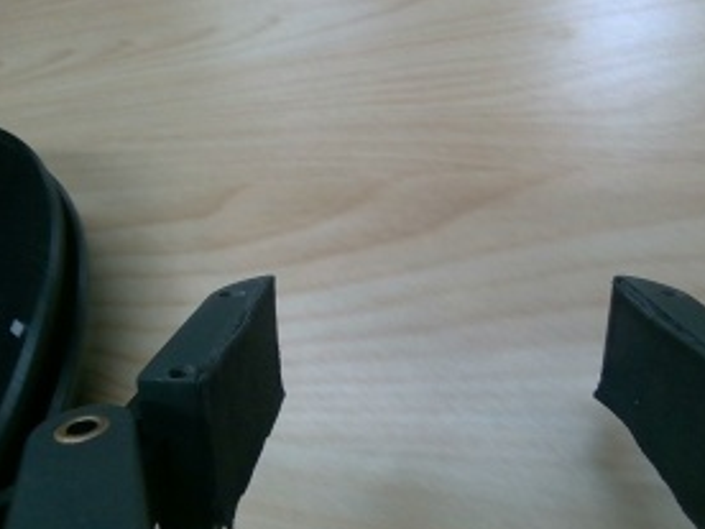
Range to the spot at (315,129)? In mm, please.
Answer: about 202 millimeters
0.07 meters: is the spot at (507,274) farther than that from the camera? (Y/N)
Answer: Y
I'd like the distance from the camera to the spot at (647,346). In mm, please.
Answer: about 82 millimeters
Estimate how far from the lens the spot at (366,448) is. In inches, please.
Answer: about 5.2 inches
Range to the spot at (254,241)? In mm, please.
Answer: about 183 millimeters
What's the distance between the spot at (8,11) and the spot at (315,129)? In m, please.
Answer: about 0.262 meters
